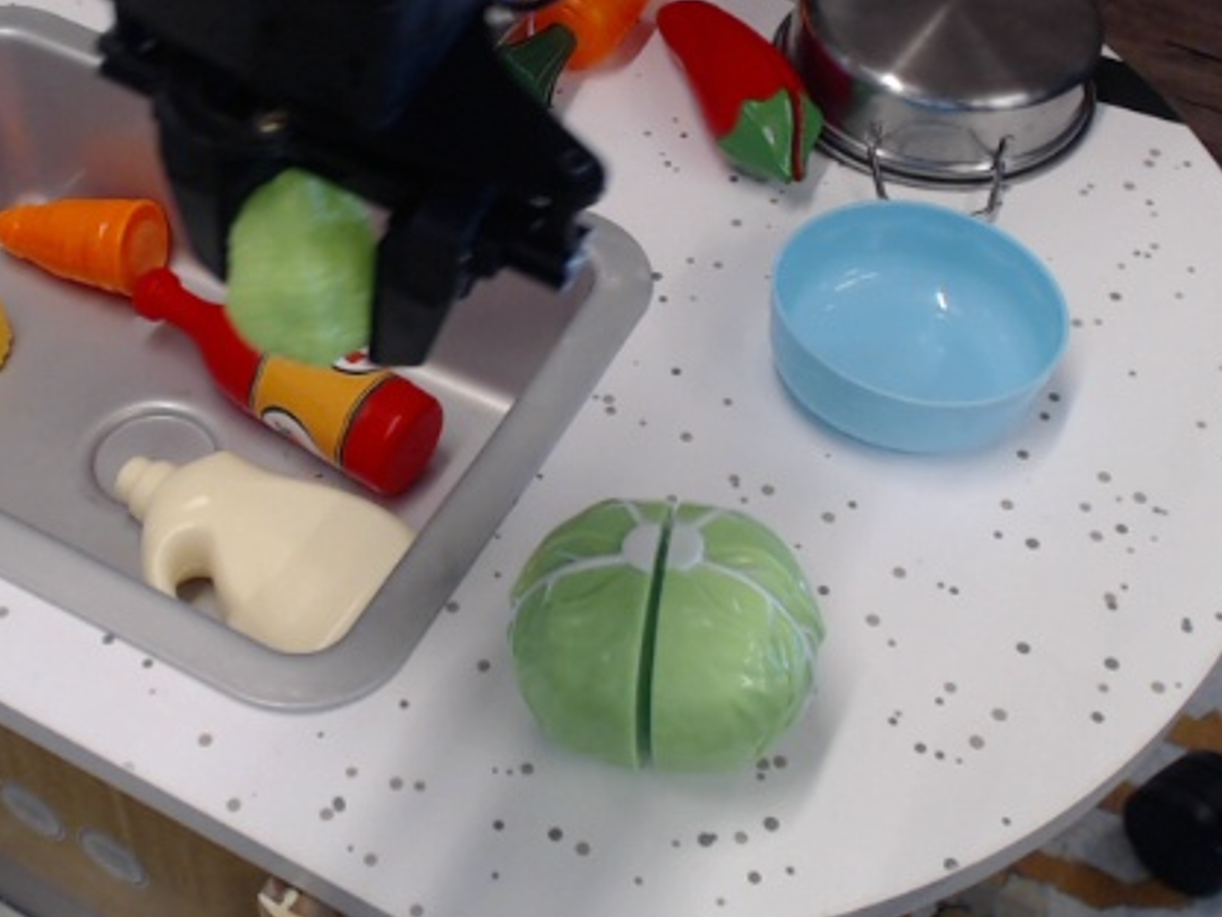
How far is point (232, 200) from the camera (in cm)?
35.7
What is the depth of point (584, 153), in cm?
31.0
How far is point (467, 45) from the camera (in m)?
0.323
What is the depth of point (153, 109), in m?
0.331
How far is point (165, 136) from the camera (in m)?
0.335
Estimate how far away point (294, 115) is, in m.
0.312
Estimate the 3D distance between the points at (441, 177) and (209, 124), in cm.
4.6
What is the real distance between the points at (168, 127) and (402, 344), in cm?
6.2
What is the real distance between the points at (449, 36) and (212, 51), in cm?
4.3
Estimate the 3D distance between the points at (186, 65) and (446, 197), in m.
0.056
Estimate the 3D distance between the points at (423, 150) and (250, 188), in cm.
6.6
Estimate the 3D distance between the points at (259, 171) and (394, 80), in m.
0.069
